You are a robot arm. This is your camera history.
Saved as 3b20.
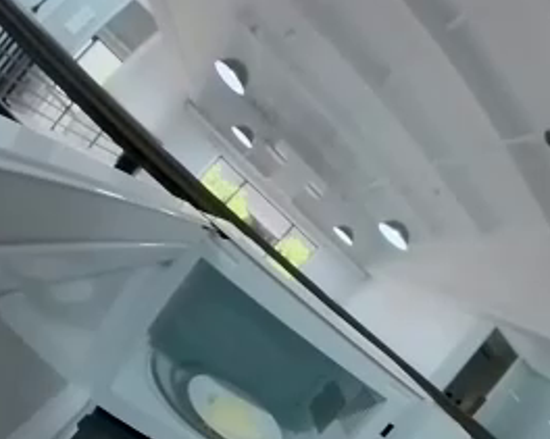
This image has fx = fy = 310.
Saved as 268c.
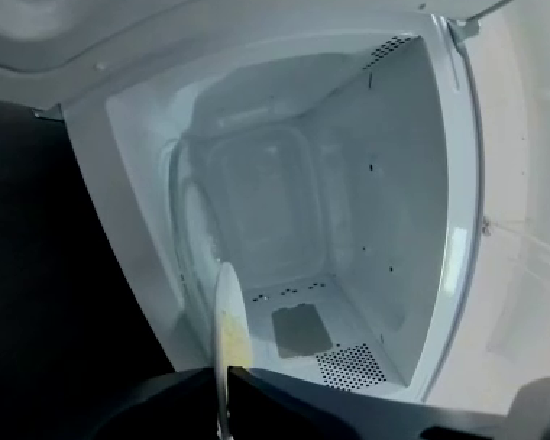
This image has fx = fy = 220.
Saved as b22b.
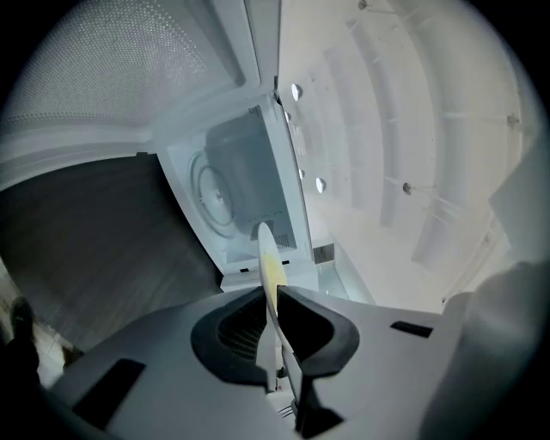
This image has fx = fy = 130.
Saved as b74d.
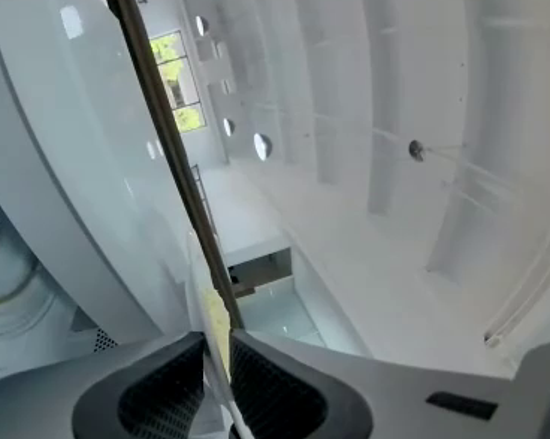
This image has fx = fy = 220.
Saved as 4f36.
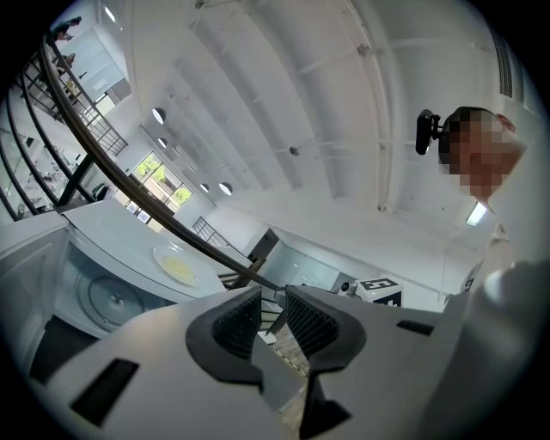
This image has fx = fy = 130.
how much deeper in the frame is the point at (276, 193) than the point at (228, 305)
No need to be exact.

460 cm

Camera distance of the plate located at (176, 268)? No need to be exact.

28 cm

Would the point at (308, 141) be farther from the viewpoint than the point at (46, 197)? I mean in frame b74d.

yes

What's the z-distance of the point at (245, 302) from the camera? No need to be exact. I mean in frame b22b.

8 cm

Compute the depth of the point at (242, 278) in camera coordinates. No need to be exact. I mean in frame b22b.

31 cm

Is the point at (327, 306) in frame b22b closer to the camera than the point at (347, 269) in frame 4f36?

yes

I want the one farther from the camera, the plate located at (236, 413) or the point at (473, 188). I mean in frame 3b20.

the point at (473, 188)

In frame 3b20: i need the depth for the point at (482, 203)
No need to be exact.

399 cm

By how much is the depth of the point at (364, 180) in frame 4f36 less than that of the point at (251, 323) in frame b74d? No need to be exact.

212 cm

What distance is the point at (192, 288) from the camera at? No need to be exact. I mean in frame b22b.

26 cm

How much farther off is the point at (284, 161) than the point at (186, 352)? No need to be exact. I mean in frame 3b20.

653 cm

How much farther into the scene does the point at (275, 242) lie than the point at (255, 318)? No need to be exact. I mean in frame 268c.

5 cm

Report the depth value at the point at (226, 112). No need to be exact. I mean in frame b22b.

16 cm

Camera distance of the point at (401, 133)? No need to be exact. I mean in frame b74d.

294 cm

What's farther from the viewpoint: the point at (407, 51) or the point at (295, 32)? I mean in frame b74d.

the point at (295, 32)

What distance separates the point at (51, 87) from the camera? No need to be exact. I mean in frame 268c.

6 cm

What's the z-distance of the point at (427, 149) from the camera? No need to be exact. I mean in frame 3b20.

433 cm

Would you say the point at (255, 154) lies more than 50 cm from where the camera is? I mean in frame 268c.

no

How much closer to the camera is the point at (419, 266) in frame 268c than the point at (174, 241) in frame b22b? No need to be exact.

7 cm

